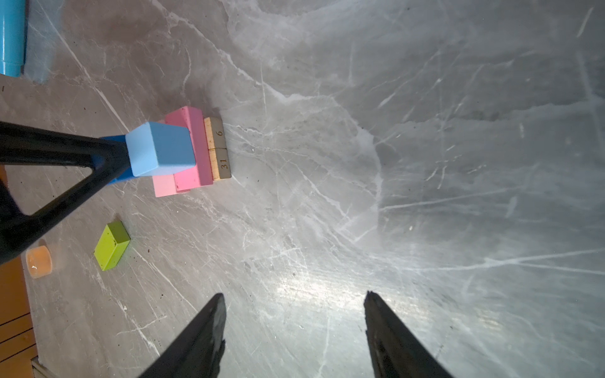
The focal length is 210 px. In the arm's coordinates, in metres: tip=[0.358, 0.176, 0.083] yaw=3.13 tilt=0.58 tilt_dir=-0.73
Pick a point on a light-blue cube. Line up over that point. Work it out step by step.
Light-blue cube: at (158, 143)
Going straight down, the gripper lands at: (335, 248)
Offset right in the picture ≈ -0.105 m
Offset up in the picture ≈ 0.070 m
Picture right, in the arm's axes = (cos(yaw), sin(yaw)) = (cos(3.13), sin(3.13)) = (-1.000, 0.012)
Picture up, in the arm's axes = (-sin(yaw), cos(yaw)) = (-0.012, -1.000)
Move = offset right * picture right + offset up * picture up = -0.105 * (-1.000, 0.012) + 0.070 * (-0.012, -1.000) = (0.104, -0.071) m
Goal = tip + move = (0.358, 0.176) + (0.104, -0.071) = (0.462, 0.105) m
Length of the move = sqrt(0.104^2 + (-0.071)^2) = 0.126 m
Lined up already (within 0.02 m)? 0.126 >= 0.02, so no
